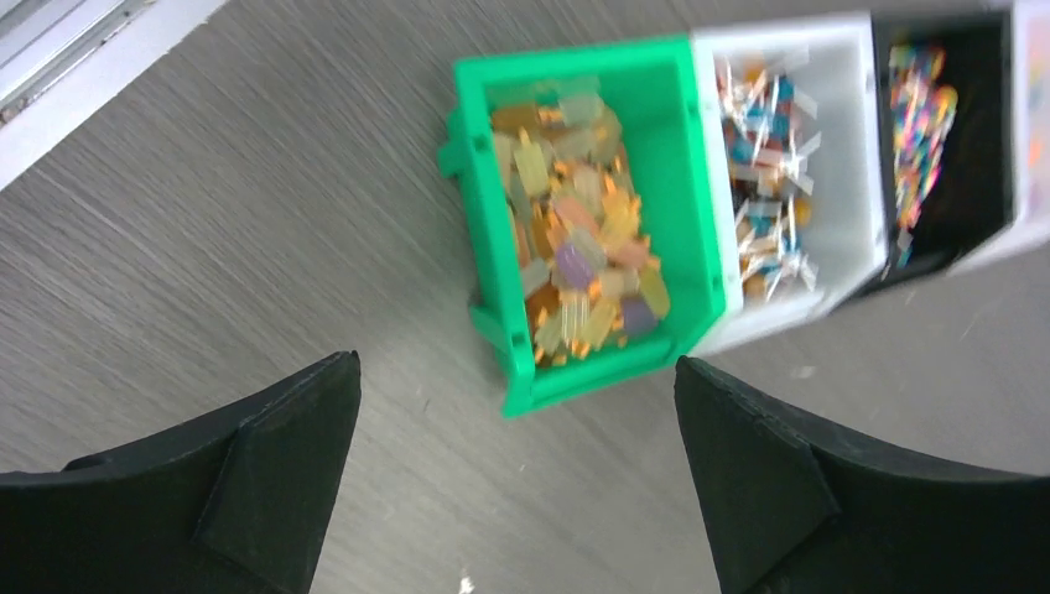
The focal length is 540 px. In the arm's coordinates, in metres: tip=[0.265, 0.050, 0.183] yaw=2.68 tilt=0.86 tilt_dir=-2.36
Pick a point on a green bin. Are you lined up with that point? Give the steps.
Green bin: at (639, 74)
Spot straight below the gripper: (417, 312)
Error right in the image: about 0.100 m
Error up in the image: about 0.121 m
Image right, in the arm's axes = (cos(yaw), sin(yaw)) = (cos(2.68), sin(2.68)) = (-0.895, 0.445)
Image up, in the arm's axes = (-sin(yaw), cos(yaw)) = (-0.445, -0.895)
Move = error right * image right + error up * image up = 0.100 * (-0.895, 0.445) + 0.121 * (-0.445, -0.895) = (-0.143, -0.064) m
Target = tip + move = (0.265, 0.050) + (-0.143, -0.064) = (0.122, -0.014) m
Distance to move = sqrt((-0.143)^2 + (-0.064)^2) = 0.157 m
Lined up (within 0.02 m)? 0.157 >= 0.02, so no
